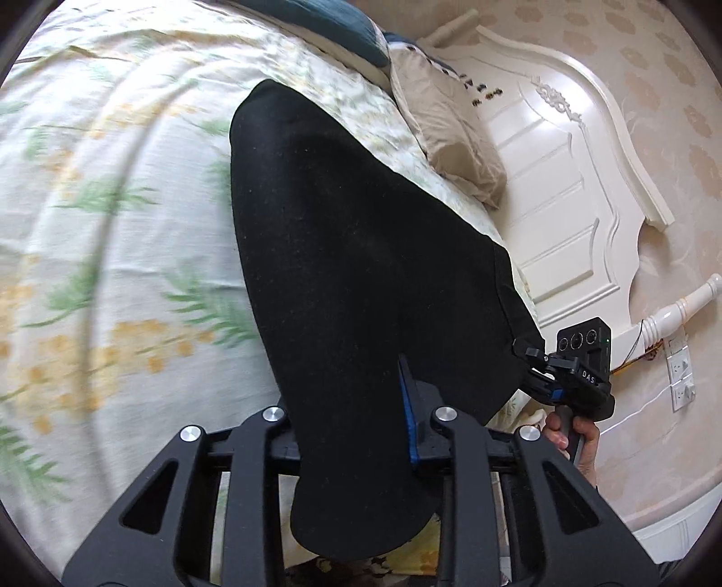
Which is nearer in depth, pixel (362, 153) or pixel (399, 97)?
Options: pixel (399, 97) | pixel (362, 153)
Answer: pixel (362, 153)
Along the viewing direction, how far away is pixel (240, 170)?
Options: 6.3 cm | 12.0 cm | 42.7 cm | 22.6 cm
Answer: 12.0 cm
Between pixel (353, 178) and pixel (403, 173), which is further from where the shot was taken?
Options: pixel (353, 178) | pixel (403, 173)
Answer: pixel (403, 173)
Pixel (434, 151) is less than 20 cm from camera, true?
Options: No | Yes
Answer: No
